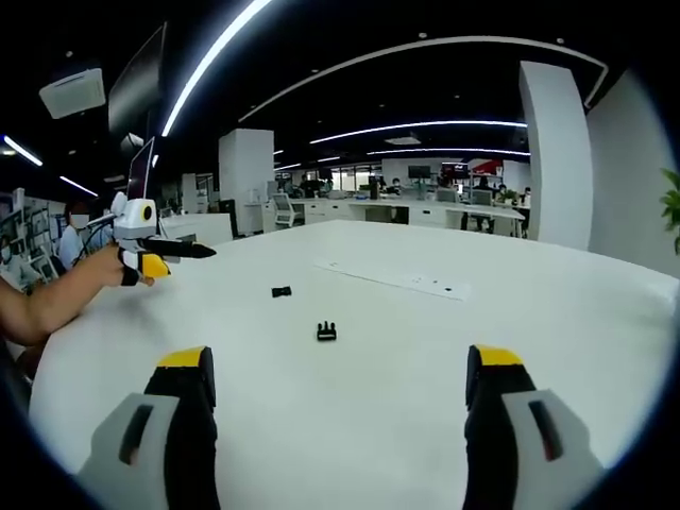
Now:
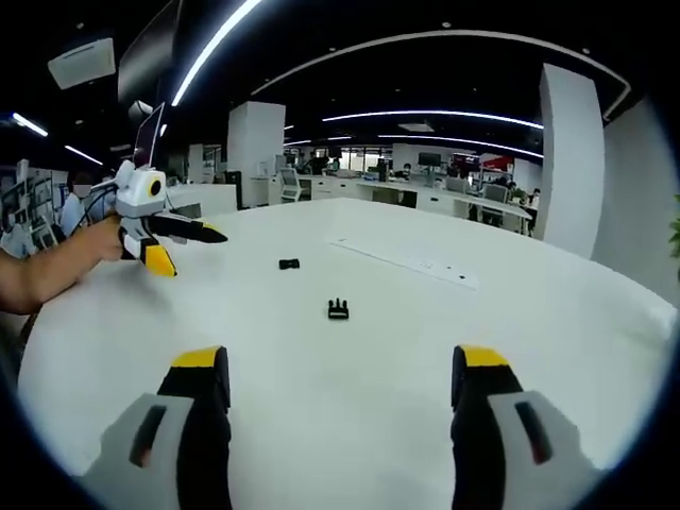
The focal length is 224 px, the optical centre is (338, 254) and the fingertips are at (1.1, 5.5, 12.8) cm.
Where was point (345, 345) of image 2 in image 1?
[335, 365]
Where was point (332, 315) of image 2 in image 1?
[320, 337]
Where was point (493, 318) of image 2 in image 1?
[482, 325]
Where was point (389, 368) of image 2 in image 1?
[377, 383]
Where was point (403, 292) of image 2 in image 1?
[390, 310]
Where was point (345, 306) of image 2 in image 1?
[333, 328]
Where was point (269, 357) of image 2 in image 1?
[262, 378]
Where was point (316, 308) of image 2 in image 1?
[306, 332]
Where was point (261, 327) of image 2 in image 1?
[255, 352]
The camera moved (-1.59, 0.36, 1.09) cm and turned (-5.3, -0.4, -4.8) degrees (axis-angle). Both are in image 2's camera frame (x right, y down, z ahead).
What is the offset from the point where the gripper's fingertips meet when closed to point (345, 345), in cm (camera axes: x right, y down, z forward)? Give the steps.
Match in image 1: (335, 365)
Lens distortion: too large to triangulate
Estimated depth ~ 17.7 cm
Right of the camera ~ 0.6 cm
Down from the camera ~ 7.7 cm
From the fingertips = (right, down, depth) - fingertips = (0.6, 7.7, 17.7) - (1.1, 5.5, 12.8) = (-0.5, 2.2, 4.9) cm
Would the fingertips close on that exact spot? no
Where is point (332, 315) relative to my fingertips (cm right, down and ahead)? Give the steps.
Match in image 1: (320, 337)
Lens distortion: small
With the camera's turn undone = (320, 337) rotated by (5.3, 0.4, 4.8) degrees = (316, 312)
Parallax in x = 316 - 332 = -16 px
Pixels from centre = 316 - 338 = -22 px
Depth = (focal length * move right - pixels from centre * move ahead) / parallax = (224 * (-1.59) - (-22) * 1.09) / (-16) = (-356.16 - (-23.98)) / (-16) = -332.18 / (-16) = 20.8 cm
Right of the camera = (x - centre x) * depth / focal length = (332 - 338) * 20.8 / 224 = -0.6 cm
Down from the camera = (y - centre y) * depth / focal length = (315 - 254) * 20.8 / 224 = 5.7 cm
From the fingertips = (right, down, depth) - fingertips = (-0.6, 5.7, 20.8) - (1.1, 5.5, 12.8) = (-1.7, 0.2, 8.0) cm
Would the fingertips close on that exact spot? no
